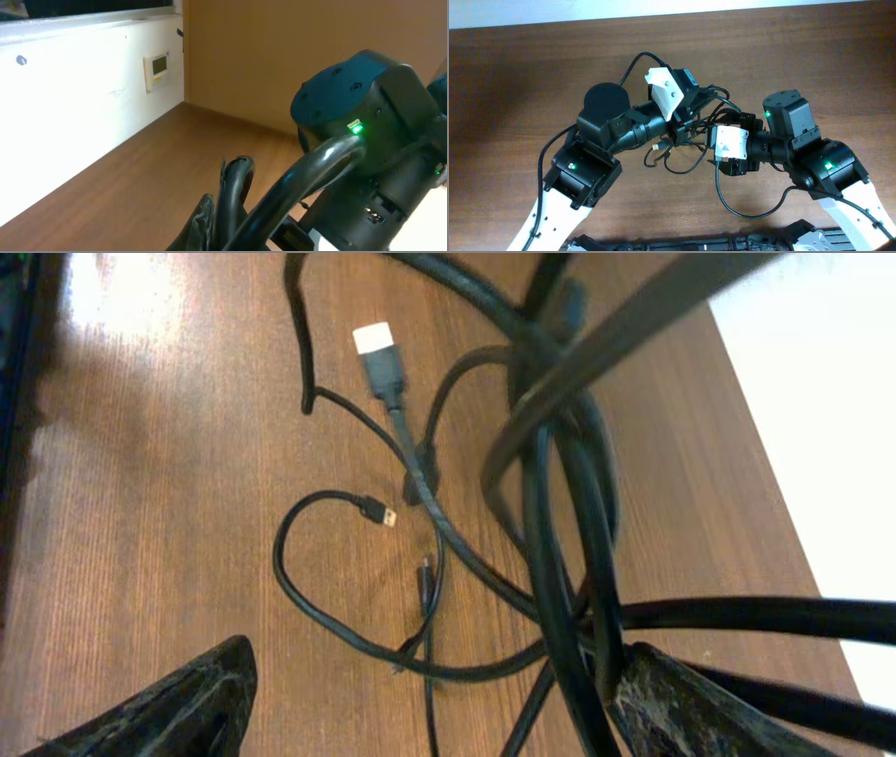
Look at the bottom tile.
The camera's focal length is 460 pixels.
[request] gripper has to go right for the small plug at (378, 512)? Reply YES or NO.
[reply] NO.
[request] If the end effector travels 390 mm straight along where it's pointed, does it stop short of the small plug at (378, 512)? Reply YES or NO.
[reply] NO.
